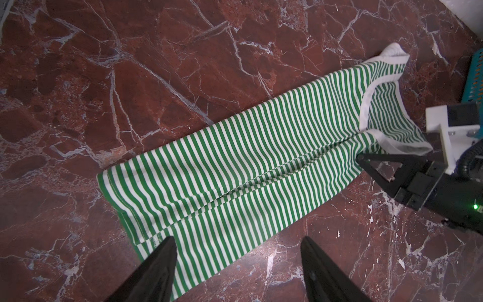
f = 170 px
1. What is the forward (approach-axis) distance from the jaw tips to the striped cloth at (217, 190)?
Still 126 mm.
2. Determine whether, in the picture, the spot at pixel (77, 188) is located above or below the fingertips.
In the picture, the spot at pixel (77, 188) is above the fingertips.
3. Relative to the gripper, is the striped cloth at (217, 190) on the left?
Yes
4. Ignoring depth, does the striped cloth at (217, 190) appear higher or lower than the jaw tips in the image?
The striped cloth at (217, 190) is higher in the image.
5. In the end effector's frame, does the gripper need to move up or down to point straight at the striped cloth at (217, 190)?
Move the gripper down.
